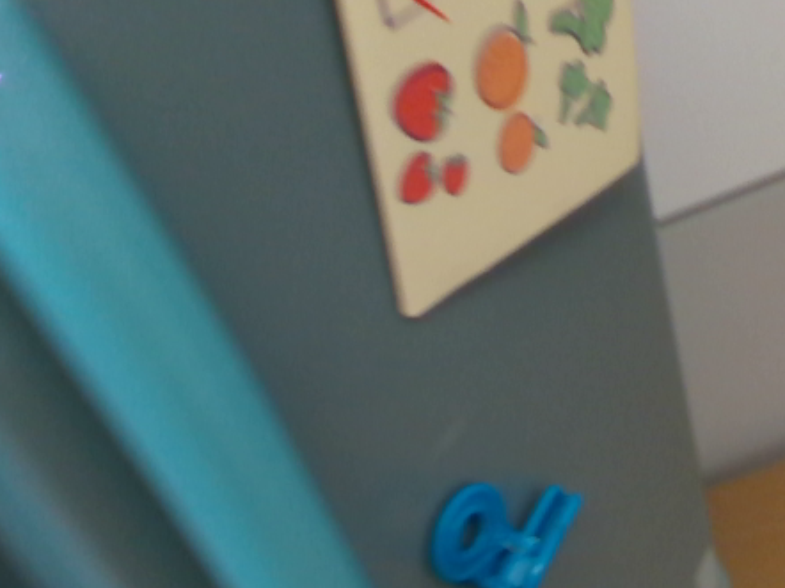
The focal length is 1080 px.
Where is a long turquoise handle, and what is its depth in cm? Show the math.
Pixel: (119, 365)
Opposite edges: (94, 402), (218, 318)
Size in the image = √((218 − 94)² + (402 − 318)²) = 150 px
True size ≈ 2.2 cm
Distance = focal length × true size / size in the image = 1080 × 2.2 / 150 = 15.8 cm
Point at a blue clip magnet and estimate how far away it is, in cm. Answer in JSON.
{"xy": [501, 569], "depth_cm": 26.4}
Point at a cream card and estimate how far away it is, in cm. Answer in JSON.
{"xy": [475, 98], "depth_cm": 22.1}
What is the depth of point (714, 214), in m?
0.59
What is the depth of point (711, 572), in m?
0.36
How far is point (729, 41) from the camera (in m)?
0.53
